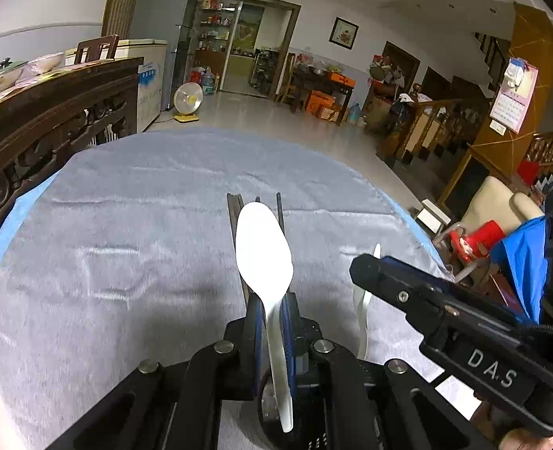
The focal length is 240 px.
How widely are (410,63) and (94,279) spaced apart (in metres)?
5.910

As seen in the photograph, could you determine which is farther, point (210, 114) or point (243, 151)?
point (210, 114)

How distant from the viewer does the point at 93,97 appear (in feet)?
1.730

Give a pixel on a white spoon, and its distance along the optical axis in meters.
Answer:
(264, 247), 0.158 meters

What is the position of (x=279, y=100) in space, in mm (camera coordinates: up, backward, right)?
(2472, -4346, 72)

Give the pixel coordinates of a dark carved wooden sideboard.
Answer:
(31, 133)

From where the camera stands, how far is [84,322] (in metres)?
0.228

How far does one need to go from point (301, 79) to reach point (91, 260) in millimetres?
4578

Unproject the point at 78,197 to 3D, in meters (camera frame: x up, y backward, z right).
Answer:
(0.065, -0.382, -0.416)

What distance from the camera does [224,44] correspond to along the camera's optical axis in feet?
11.576

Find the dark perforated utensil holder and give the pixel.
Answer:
(300, 437)

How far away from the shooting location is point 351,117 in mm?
4569

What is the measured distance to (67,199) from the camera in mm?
370

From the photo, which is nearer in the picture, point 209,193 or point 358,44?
point 209,193

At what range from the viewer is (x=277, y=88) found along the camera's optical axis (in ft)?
13.973

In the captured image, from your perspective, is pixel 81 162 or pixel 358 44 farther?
pixel 358 44

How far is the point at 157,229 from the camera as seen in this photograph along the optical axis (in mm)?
385

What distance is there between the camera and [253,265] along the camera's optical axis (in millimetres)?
155

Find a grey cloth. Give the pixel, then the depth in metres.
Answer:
(130, 243), 0.346 metres

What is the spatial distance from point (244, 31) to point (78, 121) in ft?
15.412

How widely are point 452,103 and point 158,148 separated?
12.904 ft
